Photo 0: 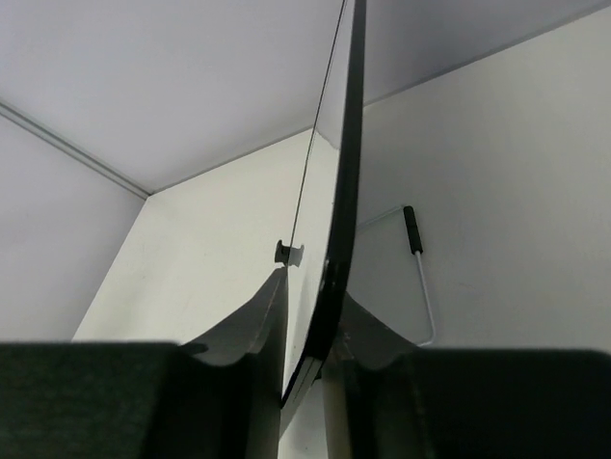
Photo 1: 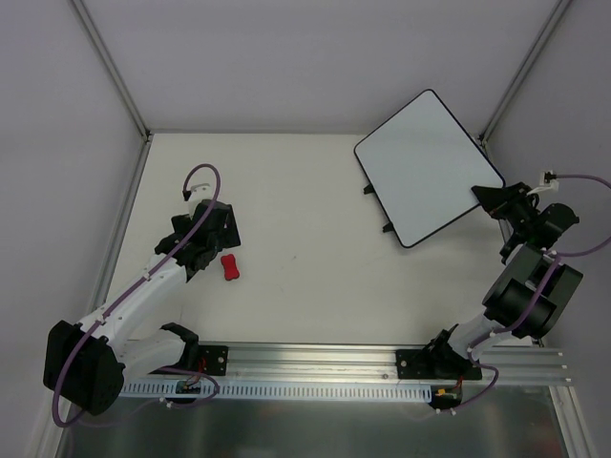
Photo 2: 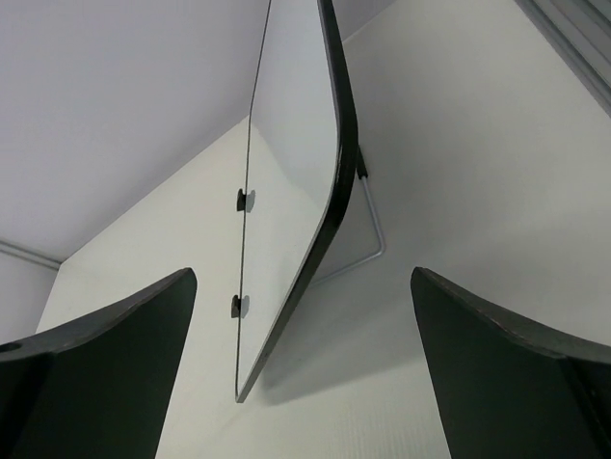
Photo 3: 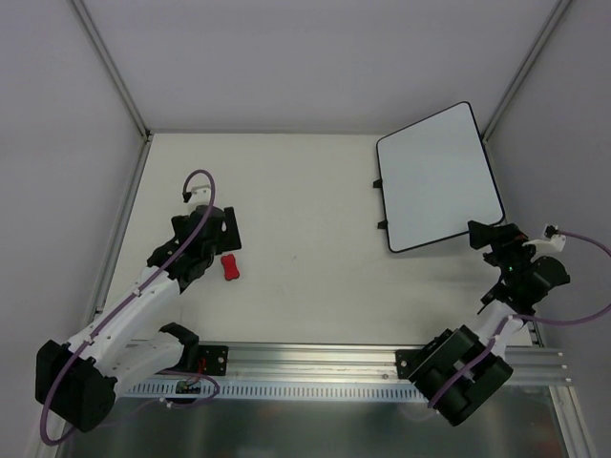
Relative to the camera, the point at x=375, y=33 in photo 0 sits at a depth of 46.7 centimetres.
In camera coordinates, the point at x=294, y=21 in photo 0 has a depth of 48.7 centimetres.
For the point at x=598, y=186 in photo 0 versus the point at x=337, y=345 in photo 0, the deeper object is the point at x=598, y=186 in photo 0.
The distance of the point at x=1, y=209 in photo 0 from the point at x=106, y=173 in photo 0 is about 25.6 centimetres.
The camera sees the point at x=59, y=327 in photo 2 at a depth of 8.7 centimetres.
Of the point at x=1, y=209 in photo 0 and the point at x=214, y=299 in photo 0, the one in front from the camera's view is the point at x=214, y=299 in photo 0.
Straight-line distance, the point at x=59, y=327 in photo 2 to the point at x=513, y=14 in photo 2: 44.6 centimetres.
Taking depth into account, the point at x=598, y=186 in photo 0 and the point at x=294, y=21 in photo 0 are 39.3 centimetres apart.
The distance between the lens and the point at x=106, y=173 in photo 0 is 104.3 centimetres.
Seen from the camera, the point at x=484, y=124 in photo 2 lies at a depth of 32.7 centimetres.
